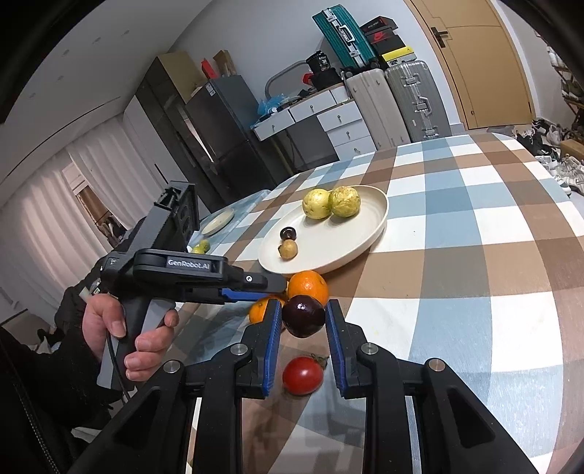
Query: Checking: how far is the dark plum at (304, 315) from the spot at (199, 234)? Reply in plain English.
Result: About 48.3 inches.
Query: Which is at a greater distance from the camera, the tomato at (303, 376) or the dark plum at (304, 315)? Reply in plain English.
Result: The tomato is farther.
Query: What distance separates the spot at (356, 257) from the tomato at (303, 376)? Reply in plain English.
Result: They're about 6.1 inches apart.
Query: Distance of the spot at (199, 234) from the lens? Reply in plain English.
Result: 46.8 inches.
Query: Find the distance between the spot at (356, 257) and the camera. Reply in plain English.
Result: 10.2 inches or so.
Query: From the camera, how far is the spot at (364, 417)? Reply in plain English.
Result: 4.8 inches.
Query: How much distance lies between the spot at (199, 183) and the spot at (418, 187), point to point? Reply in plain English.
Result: Somewhere around 121.5 inches.
